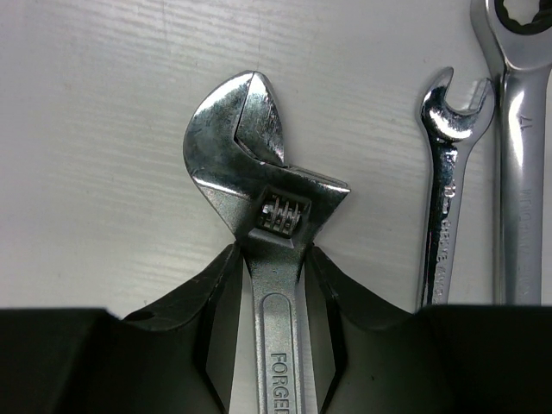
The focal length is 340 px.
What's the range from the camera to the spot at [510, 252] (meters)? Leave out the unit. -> 0.143
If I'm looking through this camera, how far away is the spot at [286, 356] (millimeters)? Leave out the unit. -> 159
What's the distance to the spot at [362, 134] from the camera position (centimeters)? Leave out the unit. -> 13.6
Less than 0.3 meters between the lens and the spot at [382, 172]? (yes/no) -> yes
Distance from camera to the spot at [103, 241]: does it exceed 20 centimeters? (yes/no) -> no
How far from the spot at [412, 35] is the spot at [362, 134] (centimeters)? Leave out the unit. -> 4.1
